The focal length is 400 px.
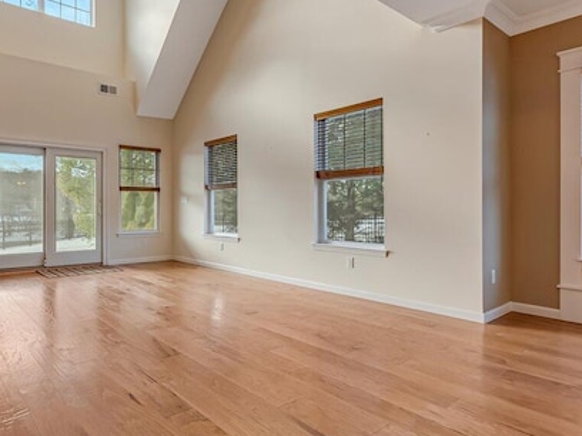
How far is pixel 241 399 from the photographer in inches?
78.6

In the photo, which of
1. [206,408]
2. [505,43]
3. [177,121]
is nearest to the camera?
[206,408]

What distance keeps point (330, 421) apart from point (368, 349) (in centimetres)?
104

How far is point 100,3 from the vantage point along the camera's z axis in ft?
21.8

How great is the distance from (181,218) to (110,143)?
70.1 inches

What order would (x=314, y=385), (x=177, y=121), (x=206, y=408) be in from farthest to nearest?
(x=177, y=121), (x=314, y=385), (x=206, y=408)

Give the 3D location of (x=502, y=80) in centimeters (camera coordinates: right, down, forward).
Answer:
(186, -124, 396)

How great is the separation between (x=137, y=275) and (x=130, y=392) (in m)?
3.69

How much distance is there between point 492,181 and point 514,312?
4.13 ft

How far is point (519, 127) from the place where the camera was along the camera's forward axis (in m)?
4.05

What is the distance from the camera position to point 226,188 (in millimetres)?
6138

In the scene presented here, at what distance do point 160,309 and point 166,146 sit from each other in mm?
4220

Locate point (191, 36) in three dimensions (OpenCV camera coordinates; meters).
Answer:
(-1.57, -2.85, 6.06)

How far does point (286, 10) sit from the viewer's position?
5.15m

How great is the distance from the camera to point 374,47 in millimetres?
4278

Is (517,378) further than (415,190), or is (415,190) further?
(415,190)

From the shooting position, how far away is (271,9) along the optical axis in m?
5.35

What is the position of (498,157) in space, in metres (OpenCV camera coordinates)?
(1.80, -0.54, 3.90)

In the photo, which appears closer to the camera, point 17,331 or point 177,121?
point 17,331

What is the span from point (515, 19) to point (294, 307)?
3299 mm

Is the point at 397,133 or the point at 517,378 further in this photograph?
the point at 397,133

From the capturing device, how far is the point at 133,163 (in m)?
6.66

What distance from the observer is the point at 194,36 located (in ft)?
20.0
